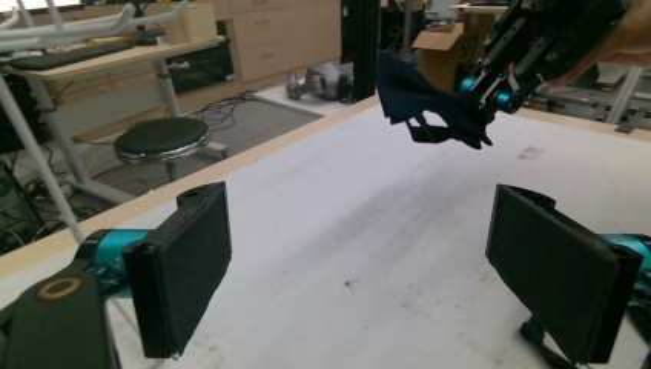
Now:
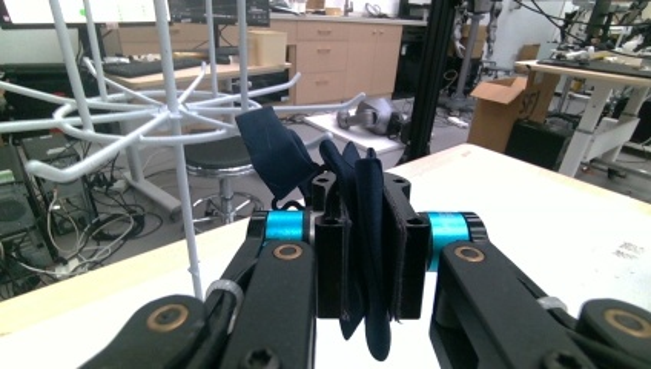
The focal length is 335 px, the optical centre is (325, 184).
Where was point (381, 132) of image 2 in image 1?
[332, 97]
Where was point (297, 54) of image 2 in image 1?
[234, 28]
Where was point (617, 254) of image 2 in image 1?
[520, 158]
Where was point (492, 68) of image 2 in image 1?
[434, 19]
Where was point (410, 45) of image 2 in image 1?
[350, 5]
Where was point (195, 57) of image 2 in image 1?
[118, 41]
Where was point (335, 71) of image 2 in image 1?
[278, 41]
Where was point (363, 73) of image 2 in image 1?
[307, 40]
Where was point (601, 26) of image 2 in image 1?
out of view
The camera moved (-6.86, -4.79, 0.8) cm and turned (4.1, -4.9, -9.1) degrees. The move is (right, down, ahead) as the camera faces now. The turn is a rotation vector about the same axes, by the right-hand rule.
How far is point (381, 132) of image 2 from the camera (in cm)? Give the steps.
Match in image 1: (332, 97)
Lens distortion: small
Corrected for the turn = (332, 97) rotated by (-4.1, 4.9, 9.1) degrees = (372, 126)
Parallax in x = 372 - 381 = -9 px, too small to triangulate
Estimated depth: about 255.2 cm
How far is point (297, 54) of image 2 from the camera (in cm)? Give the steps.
Match in image 1: (234, 28)
Lens distortion: small
Corrected for the turn = (234, 28) rotated by (-4.1, 4.9, 9.1) degrees = (289, 49)
Parallax in x = 289 - 297 = -8 px, too small to triangulate
Estimated depth: about 279.7 cm
